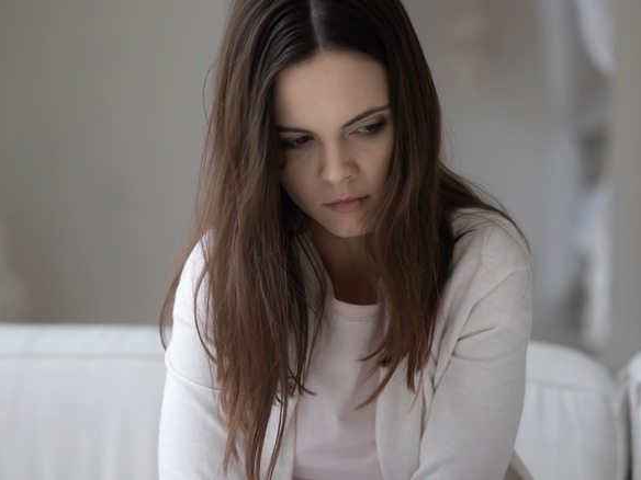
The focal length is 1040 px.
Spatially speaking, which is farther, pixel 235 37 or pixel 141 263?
pixel 141 263

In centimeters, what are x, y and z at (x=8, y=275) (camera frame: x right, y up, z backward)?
(-99, -11, -331)

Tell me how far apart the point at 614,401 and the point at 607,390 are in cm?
2

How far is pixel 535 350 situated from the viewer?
1.69 meters

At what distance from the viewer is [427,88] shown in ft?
3.88

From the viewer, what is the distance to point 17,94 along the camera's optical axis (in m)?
3.48

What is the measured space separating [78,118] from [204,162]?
7.78 ft

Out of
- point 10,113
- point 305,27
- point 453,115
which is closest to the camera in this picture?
point 305,27

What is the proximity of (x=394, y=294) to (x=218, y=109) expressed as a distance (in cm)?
30

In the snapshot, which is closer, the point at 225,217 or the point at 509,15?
the point at 225,217

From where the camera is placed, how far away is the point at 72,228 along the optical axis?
11.7ft

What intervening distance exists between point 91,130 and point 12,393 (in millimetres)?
1986

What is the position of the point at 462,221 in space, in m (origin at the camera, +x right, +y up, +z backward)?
(0.18, 0.02, -1.31)

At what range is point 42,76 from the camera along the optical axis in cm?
350

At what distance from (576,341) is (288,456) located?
9.62 feet

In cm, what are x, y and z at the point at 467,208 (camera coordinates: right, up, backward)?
(19, 4, -132)

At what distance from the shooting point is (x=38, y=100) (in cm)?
350

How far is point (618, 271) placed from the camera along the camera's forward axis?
3611 millimetres

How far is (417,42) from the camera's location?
118 centimetres

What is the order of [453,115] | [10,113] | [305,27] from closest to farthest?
1. [305,27]
2. [10,113]
3. [453,115]

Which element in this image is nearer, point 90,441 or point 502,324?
point 502,324

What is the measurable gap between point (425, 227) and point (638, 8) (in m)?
2.66

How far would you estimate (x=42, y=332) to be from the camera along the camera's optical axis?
1.74 meters
